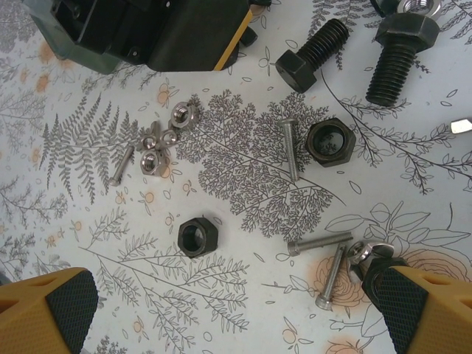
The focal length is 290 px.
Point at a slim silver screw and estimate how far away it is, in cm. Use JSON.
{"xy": [323, 302], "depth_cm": 15.0}
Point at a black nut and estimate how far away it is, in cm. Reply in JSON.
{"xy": [197, 241], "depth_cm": 19.9}
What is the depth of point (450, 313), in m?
0.065
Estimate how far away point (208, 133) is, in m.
0.206
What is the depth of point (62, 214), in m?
0.275
